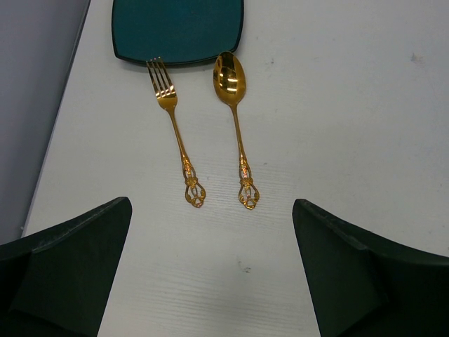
Toward the gold fork at 175,126, the teal plate at 179,28 must move in the image in this vertical direction: down.
Direction to move the gripper sideways, away from the teal plate at 179,28: right.
The gripper lines up with the gold fork at 175,126 by moving to the left.
